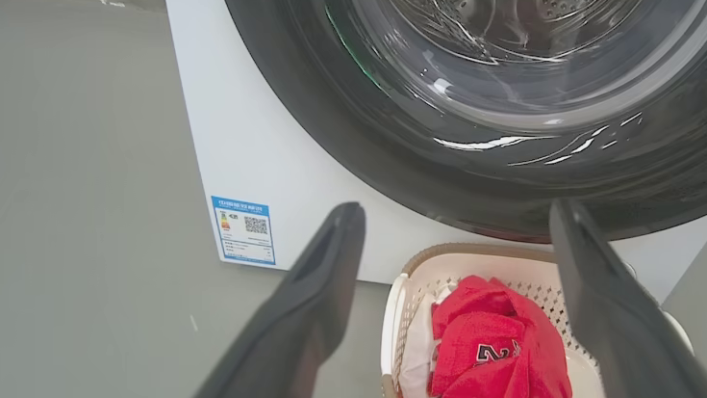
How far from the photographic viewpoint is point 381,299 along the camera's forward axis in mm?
643

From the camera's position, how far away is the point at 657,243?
0.491 meters

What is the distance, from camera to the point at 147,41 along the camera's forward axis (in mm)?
1086

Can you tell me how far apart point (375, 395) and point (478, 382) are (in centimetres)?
17.2

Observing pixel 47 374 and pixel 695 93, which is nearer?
pixel 695 93

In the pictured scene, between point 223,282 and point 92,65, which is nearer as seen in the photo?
point 223,282

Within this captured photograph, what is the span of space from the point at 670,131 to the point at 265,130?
0.390m

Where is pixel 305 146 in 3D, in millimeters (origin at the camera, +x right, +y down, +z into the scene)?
(-49, -55, 512)

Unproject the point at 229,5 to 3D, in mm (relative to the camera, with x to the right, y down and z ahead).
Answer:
(-100, -156, 391)

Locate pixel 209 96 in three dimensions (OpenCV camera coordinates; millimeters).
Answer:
(-141, -102, 496)

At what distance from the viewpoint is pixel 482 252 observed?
0.529 metres

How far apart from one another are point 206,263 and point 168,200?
5.43 inches

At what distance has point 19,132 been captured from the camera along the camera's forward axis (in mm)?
866

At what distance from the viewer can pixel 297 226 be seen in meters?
0.596

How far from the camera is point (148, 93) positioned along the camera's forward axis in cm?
95.0

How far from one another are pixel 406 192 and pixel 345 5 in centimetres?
18.1

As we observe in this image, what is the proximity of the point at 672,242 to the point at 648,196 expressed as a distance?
0.169 metres

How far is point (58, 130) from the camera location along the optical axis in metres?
0.871

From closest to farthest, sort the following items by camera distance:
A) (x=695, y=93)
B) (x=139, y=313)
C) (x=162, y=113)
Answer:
1. (x=695, y=93)
2. (x=139, y=313)
3. (x=162, y=113)

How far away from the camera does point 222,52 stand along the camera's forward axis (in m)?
0.458

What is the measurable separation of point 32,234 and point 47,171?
129 mm

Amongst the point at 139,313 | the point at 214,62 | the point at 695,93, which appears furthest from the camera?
the point at 139,313

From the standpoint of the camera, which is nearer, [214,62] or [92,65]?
[214,62]
